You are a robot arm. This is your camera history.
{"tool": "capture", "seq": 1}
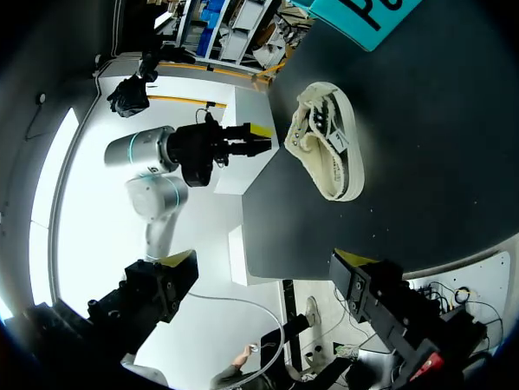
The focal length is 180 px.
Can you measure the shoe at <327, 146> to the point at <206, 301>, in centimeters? 163.0
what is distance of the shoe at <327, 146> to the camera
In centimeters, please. 26.9
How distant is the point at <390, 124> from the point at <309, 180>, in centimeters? 23.1
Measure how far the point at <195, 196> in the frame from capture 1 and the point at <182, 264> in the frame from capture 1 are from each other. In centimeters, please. 165.6
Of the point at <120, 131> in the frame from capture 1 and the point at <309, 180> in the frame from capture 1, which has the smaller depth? point at <309, 180> in the frame from capture 1
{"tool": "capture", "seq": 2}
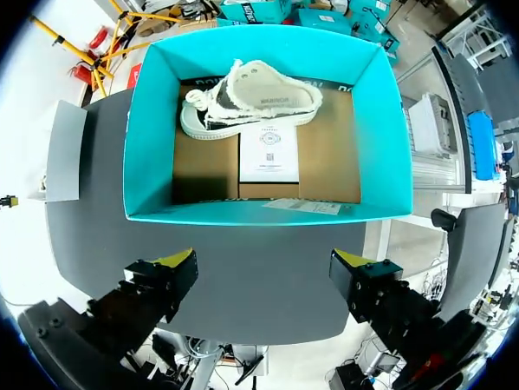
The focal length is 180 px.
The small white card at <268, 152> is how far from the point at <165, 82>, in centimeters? 24.9
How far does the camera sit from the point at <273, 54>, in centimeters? 24.9
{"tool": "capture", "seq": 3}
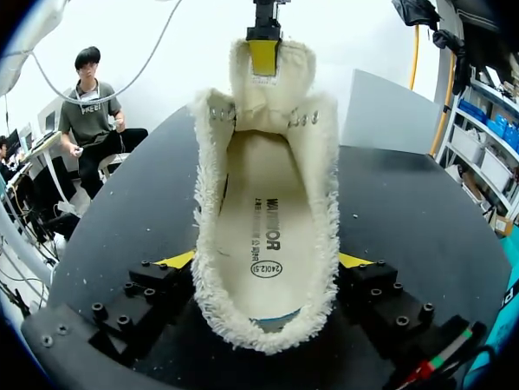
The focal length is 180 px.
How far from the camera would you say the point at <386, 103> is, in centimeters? 24.0
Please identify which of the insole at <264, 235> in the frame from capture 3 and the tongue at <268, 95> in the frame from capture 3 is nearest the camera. insole
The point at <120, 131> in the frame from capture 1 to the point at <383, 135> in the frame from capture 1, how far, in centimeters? 222.2
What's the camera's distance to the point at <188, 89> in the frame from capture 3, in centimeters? 119.5
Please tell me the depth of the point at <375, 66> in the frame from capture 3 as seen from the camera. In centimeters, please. 96.4
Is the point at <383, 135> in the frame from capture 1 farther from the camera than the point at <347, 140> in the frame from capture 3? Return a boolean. false
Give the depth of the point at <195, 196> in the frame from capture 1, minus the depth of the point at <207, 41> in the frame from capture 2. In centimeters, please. 144.1
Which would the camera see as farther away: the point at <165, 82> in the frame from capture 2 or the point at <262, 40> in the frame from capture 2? point at <165, 82> in the frame from capture 2
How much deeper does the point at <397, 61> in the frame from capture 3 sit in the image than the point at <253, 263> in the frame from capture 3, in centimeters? 78.4
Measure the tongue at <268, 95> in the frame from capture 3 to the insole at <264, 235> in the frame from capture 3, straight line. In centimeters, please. 11.5
